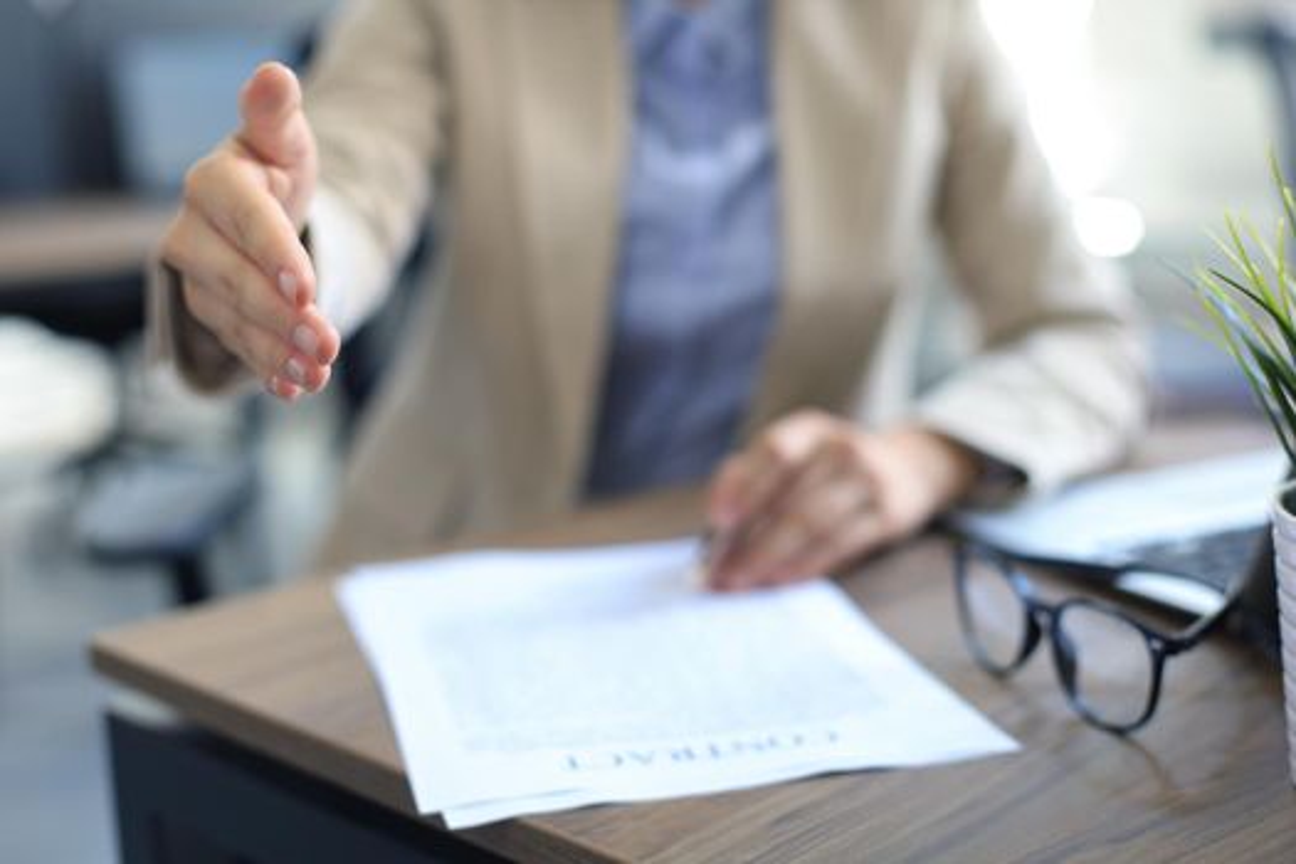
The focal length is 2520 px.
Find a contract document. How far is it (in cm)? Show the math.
Pixel: (635, 680)
Opposite edges: (369, 660), (1015, 744)
Size in pixels = √((1015 - 369)² + (744 - 660)²) = 651 px
Physical size ≈ 26.1 cm
Distance from the camera = focal length · physical size / size in pixels = 2520 · 26.1 / 651 = 101.0 cm
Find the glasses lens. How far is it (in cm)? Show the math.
Pixel: (1104, 665)
Opposite edges: (1072, 606), (1136, 722)
Size in pixels = √((1136 - 1072)² + (722 - 606)²) = 132 px
Physical size ≈ 5.3 cm
Distance from the camera = focal length · physical size / size in pixels = 2520 · 5.3 / 132 = 101.2 cm
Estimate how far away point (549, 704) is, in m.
0.985
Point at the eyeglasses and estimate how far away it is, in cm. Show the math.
Pixel: (1075, 633)
Opposite edges: (956, 588), (1161, 680)
Size in pixels = √((1161 - 956)² + (680 - 588)²) = 225 px
Physical size ≈ 9.2 cm
Distance from the camera = focal length · physical size / size in pixels = 2520 · 9.2 / 225 = 103.0 cm
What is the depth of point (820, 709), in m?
0.978
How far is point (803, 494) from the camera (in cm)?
115.2
